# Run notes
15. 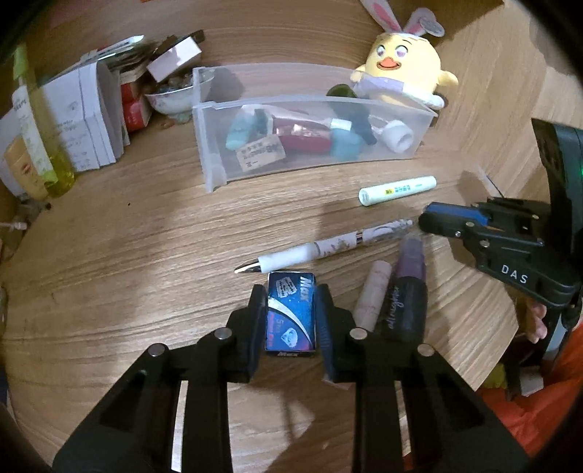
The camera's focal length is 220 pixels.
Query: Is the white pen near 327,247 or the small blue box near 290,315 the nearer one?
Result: The small blue box.
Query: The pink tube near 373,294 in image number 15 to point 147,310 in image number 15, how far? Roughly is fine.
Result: About 140 mm.
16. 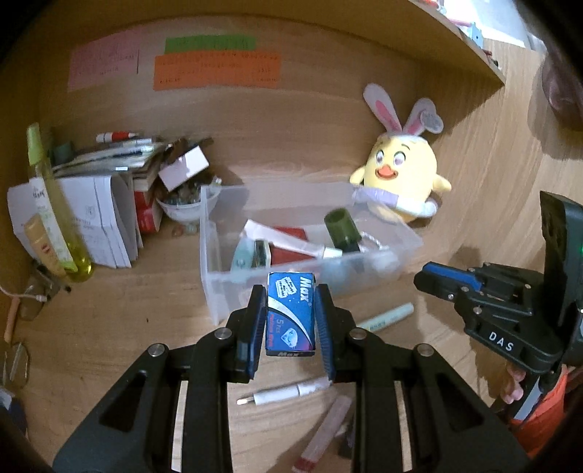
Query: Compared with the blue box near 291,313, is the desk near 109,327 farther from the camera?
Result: Yes.
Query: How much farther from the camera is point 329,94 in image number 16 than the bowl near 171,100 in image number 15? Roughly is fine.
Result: 127 mm.
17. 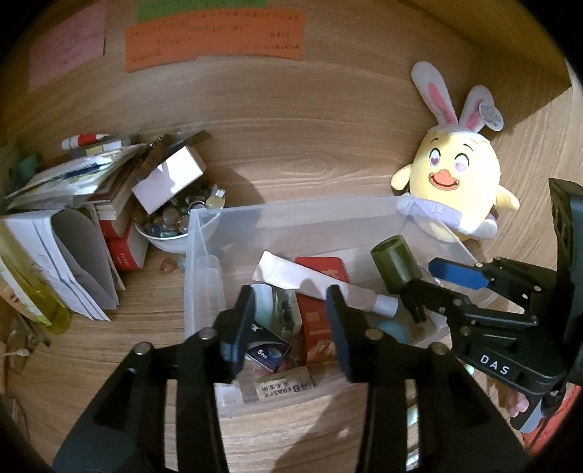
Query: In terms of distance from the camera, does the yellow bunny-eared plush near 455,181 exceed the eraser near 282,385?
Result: Yes.
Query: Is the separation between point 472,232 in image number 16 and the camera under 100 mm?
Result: No.
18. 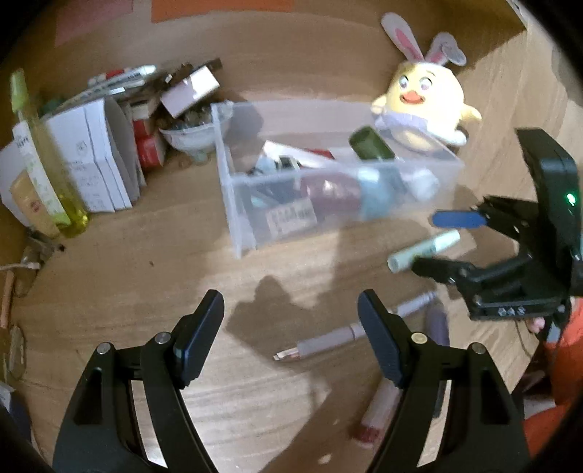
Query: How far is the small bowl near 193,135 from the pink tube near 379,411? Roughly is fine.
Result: About 318 mm.
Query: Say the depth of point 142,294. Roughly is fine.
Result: About 150 mm.
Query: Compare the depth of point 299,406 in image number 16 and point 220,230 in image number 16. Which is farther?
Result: Point 220,230 in image number 16.
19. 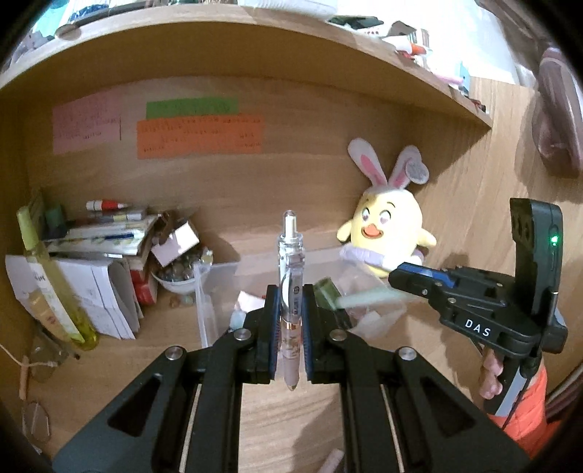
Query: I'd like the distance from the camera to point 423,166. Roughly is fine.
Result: About 389 mm.
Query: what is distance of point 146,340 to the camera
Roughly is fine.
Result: About 246 mm.
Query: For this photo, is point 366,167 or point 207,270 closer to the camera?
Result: Point 207,270.
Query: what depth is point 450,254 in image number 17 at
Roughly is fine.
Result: About 202 mm.
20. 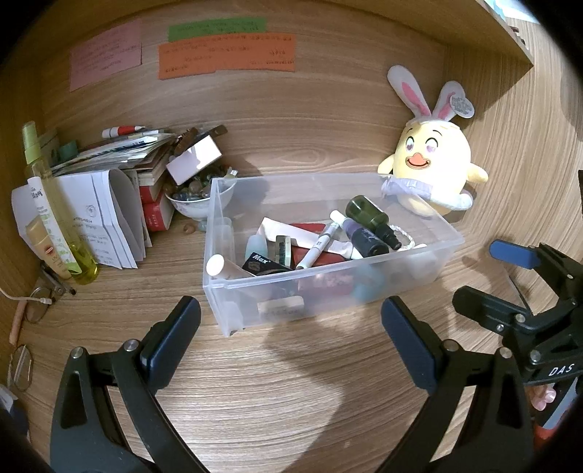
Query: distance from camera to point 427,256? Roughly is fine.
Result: About 188 mm.
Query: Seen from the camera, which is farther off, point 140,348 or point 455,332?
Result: Point 455,332.
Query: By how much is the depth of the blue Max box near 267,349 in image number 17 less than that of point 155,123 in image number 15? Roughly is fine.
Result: 105 mm.
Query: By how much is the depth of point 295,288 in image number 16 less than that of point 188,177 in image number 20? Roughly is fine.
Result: 147 mm.
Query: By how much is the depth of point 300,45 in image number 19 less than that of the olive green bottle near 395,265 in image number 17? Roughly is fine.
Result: 66 mm.
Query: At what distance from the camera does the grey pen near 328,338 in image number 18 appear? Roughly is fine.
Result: About 134 mm.
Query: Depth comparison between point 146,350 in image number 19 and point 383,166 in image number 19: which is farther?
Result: Point 383,166 in image number 19.
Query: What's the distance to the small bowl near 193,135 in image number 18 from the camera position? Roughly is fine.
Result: About 235 mm.
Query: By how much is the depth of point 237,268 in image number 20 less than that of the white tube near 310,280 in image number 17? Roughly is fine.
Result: 58 mm.
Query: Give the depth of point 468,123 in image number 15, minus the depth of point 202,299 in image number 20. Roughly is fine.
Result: 68 mm.
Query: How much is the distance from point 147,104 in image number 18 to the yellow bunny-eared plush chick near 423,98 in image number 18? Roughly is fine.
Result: About 393 mm.
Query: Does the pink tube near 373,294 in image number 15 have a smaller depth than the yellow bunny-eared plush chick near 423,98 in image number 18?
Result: Yes.
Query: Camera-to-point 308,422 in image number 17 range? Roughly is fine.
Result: About 128 mm.
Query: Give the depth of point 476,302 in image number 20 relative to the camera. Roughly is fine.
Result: About 93 mm.
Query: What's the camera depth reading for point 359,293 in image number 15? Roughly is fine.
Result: About 138 mm.
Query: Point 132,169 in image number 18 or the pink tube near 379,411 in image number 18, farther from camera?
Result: Point 132,169 in image number 18.
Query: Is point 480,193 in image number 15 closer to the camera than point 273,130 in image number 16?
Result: Yes.
